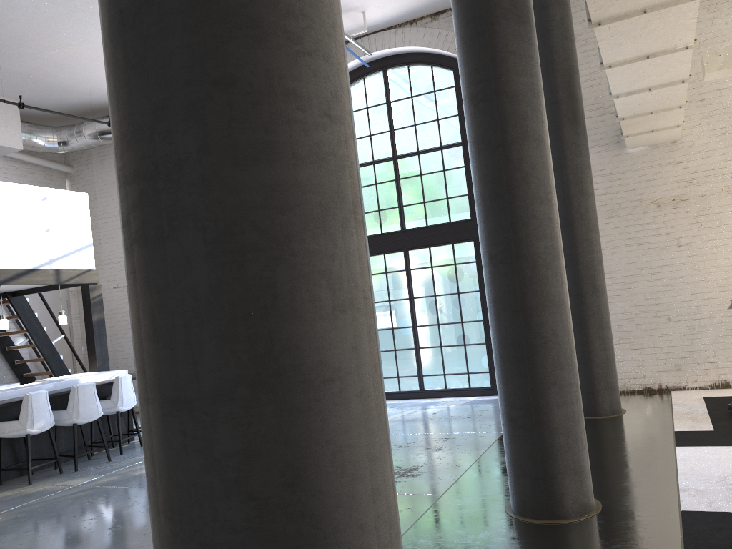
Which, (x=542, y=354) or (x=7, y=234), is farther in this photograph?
(x=7, y=234)

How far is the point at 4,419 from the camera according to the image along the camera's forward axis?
6946mm

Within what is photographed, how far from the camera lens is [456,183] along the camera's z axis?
9.12 m

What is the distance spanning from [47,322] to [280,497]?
11.7m

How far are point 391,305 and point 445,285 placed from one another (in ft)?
2.99

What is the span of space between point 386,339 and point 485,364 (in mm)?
1549

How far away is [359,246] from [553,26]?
648cm

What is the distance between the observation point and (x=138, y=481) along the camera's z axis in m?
6.18

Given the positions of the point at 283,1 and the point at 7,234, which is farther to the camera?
the point at 7,234

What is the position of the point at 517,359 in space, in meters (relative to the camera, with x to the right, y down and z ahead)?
(0.95, 0.47, 3.99)

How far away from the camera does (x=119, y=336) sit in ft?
37.8

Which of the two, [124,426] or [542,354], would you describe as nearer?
[542,354]

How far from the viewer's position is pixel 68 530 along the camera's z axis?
486cm

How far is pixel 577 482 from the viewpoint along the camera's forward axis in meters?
3.94

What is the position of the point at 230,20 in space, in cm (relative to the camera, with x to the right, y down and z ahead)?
(-25, -49, 118)

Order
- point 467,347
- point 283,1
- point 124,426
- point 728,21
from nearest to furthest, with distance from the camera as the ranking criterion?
point 283,1 → point 728,21 → point 124,426 → point 467,347

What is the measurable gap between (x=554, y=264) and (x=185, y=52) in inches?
127

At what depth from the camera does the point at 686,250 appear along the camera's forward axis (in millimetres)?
7604

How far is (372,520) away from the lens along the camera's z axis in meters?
1.24

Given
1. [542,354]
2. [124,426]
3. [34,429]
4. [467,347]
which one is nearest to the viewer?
[542,354]

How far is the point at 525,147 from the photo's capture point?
13.1 ft

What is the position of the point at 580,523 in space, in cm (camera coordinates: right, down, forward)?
(130, 144, 382)

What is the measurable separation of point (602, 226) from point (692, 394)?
7.43ft
